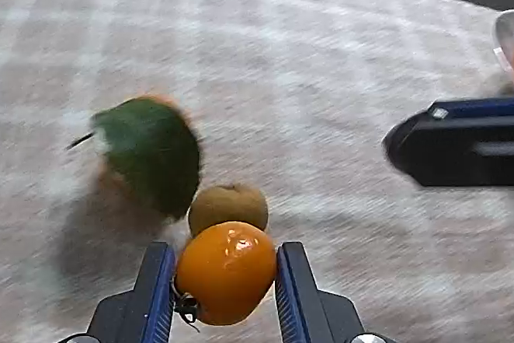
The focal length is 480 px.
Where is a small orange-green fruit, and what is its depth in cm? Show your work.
Location: (227, 264)
Endpoints: (197, 303), (262, 231)
Size in pixels = √((262 − 197)² + (303 − 231)²) = 97 px
Real size ≈ 2.4 cm
Distance = focal length × real size / size in pixels = 480 × 2.4 / 97 = 11.9 cm
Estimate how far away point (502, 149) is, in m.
0.105
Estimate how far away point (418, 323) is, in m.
0.156
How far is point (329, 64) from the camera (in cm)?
25.8
